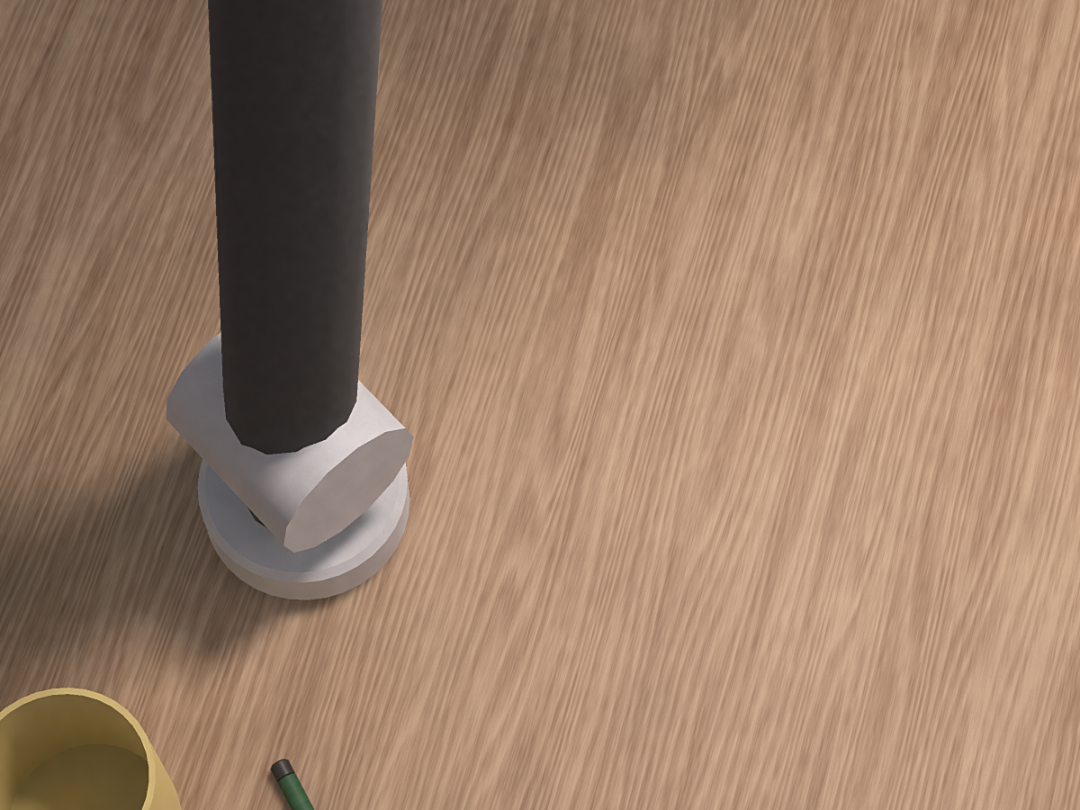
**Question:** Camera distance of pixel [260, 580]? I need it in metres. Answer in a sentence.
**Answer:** From the look of it, pixel [260, 580] is 1.20 m from the camera.

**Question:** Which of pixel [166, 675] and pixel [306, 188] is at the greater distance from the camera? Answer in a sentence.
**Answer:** Out of pixel [166, 675] and pixel [306, 188], the one further from the camera is pixel [166, 675].

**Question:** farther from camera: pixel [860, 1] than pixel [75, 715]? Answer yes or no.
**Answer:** Yes.

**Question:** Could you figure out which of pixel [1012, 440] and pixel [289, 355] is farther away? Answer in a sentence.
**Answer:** Seen from the camera, of pixel [1012, 440] and pixel [289, 355] the further one is pixel [1012, 440].

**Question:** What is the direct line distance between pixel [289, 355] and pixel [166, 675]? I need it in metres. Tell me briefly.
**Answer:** Straight-line distance, pixel [289, 355] to pixel [166, 675]: 0.26 m.

